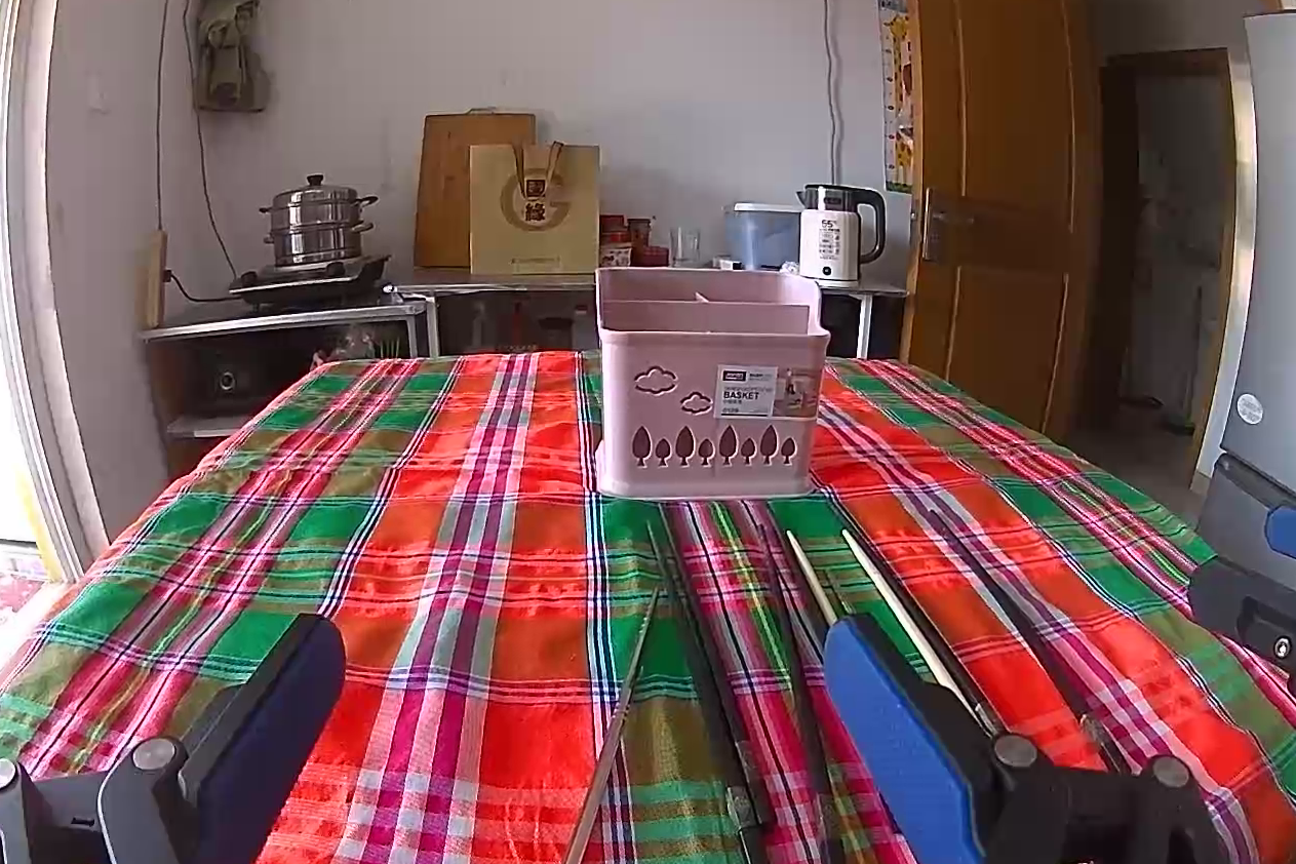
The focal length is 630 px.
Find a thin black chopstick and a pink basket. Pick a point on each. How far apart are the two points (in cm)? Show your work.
Thin black chopstick: pixel (739, 804), depth ≈ 18.4 cm
Pink basket: pixel (710, 360), depth ≈ 38.0 cm
Offset in the image plane ≈ 17.5 cm
Depth offset = 38.0 − 18.4 = 19.6 cm
Distance = √(offset in the image plane² + depth offset²) = √(17.5² + 19.6²) = 26.3 cm
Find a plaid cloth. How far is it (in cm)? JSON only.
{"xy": [420, 504], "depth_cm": 39.3}
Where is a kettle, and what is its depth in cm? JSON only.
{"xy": [830, 226], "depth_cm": 130.8}
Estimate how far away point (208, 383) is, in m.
1.43
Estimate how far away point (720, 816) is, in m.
0.18
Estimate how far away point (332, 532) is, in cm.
36.0
